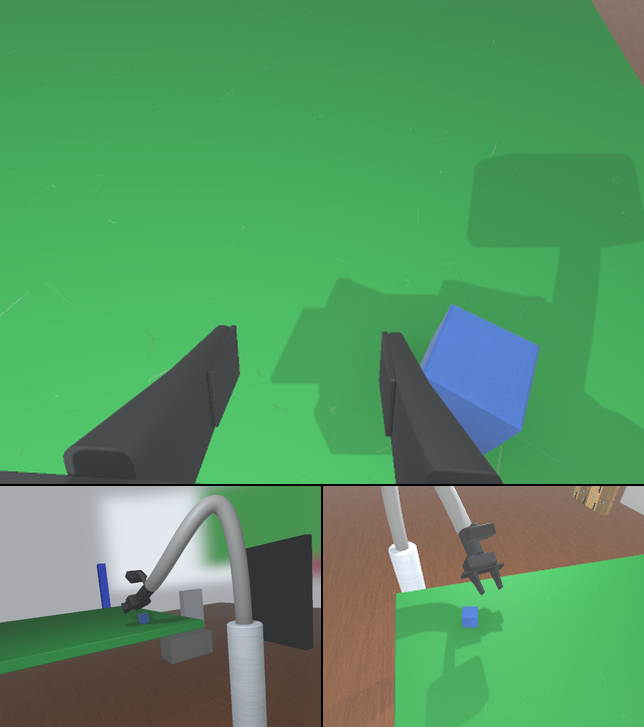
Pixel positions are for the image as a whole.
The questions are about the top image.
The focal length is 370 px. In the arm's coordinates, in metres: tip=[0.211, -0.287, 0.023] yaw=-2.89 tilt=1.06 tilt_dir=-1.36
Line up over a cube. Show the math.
Cube: at (480, 376)
Spot straight below the gripper: (306, 415)
Error right in the picture ≈ 0.064 m
Error up in the picture ≈ 0.007 m
Picture right, in the arm's axes = (cos(yaw), sin(yaw)) = (cos(-2.89), sin(-2.89)) = (-0.969, -0.249)
Picture up, in the arm's axes = (-sin(yaw), cos(yaw)) = (0.249, -0.969)
Move = error right × picture right + error up × picture up = 0.064 × (-0.969, -0.249) + 0.007 × (0.249, -0.969) = (-0.060, -0.023) m
New position = tip + move = (0.211, -0.287) + (-0.060, -0.023) = (0.151, -0.310) m
Distance to move = √((-0.060)² + (-0.023)²) = 0.064 m
Lined up already (within 0.02 m)? 0.064 ≥ 0.02, so no
